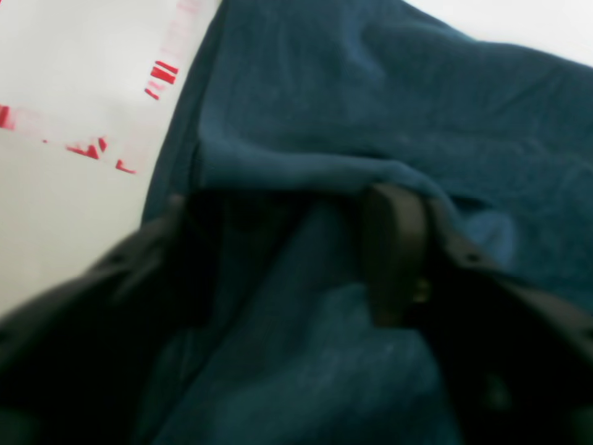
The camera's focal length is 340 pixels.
What is the true 3D distance from point column 495, row 148 to the T-shirt at pixel column 455, row 112?
19 mm
What's the depth to point column 348, row 120?
118 mm
Taking depth into account, what's the distance between point column 506, row 228 and point column 359, row 363?
69 mm
Can you measure point column 544, row 129 to point column 348, row 120?
70 mm
